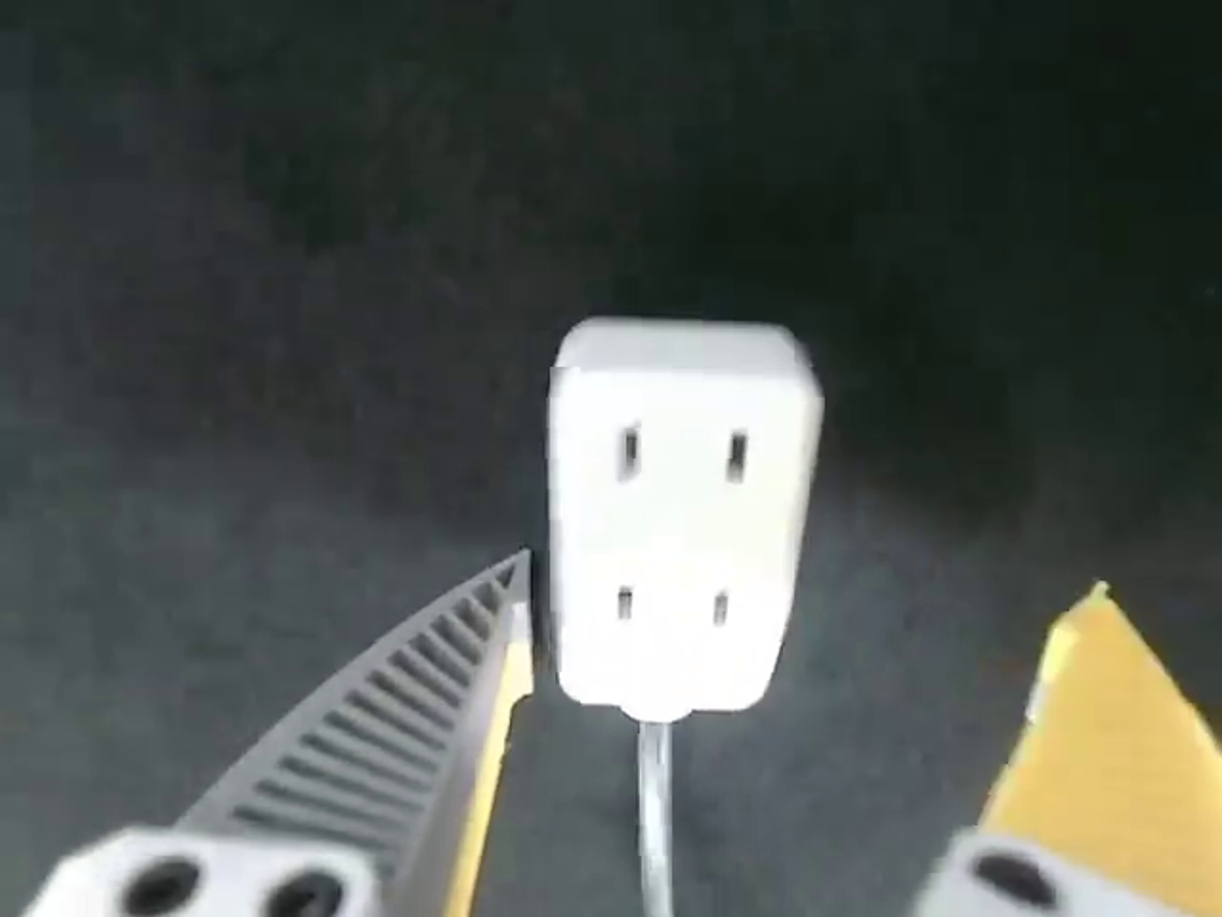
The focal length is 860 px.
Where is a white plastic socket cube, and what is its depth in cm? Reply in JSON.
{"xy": [680, 421], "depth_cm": 11.4}
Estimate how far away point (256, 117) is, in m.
0.125
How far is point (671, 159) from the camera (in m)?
0.120
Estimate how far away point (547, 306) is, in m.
0.129
